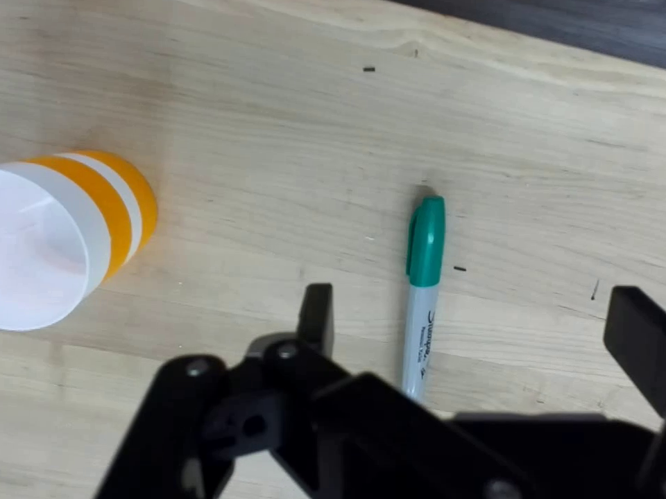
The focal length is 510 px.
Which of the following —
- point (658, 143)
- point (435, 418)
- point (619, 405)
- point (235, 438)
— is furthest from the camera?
point (619, 405)

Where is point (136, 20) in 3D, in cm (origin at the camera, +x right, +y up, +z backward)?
(-10.1, 11.9, -27.4)

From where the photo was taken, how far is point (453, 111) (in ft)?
0.909

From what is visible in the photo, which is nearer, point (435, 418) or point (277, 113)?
point (435, 418)

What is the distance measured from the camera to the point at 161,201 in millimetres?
304

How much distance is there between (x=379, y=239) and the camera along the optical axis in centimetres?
30.3

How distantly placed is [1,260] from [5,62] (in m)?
0.107

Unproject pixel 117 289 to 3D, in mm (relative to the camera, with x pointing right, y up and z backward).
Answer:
(-131, -24, -324)

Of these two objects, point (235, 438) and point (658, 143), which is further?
point (658, 143)

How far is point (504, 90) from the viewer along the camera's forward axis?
0.272 meters

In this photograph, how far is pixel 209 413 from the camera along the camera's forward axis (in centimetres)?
9.9

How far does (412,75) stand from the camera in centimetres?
27.3

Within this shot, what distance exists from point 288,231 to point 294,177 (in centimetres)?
3.2

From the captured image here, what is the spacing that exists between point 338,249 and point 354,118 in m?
0.077

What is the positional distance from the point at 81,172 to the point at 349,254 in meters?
0.145

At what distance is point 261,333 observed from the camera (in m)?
0.328

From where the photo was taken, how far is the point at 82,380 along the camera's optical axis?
1.134 feet

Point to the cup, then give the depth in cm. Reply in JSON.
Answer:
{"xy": [106, 202], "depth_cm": 25.1}

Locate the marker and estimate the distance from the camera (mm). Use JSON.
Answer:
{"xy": [425, 277], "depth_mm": 287}
